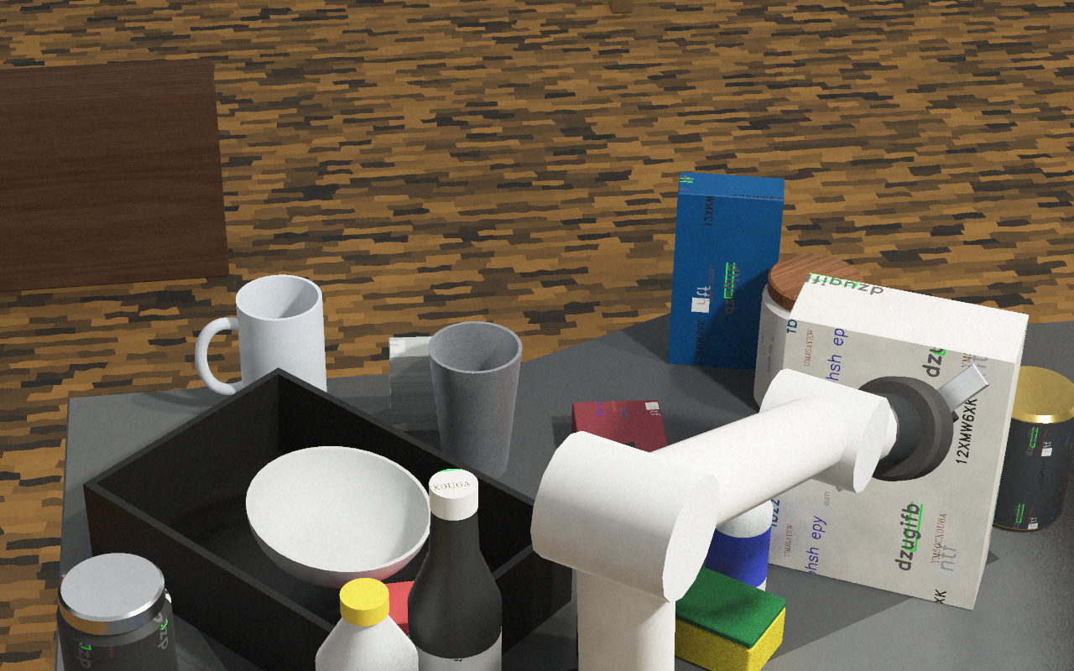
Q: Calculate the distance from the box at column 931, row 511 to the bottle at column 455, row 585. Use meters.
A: Approx. 0.39 meters
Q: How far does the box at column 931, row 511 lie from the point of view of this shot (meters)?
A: Approx. 1.50 meters
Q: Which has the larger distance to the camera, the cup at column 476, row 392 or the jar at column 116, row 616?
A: The cup
